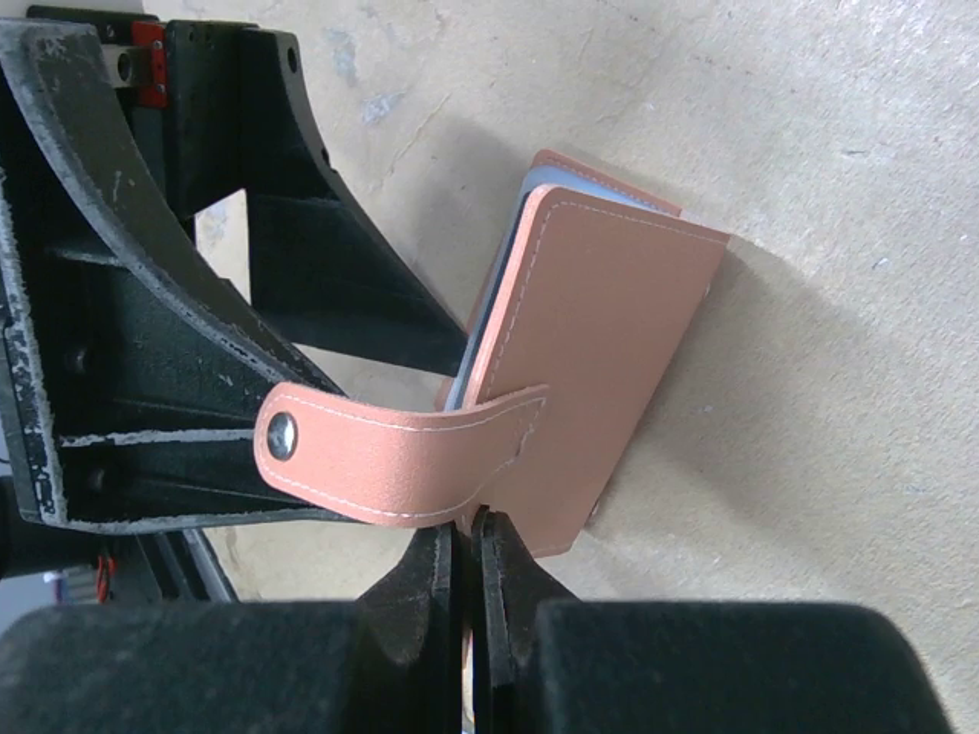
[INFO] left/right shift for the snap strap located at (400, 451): Left by 0.5 in.
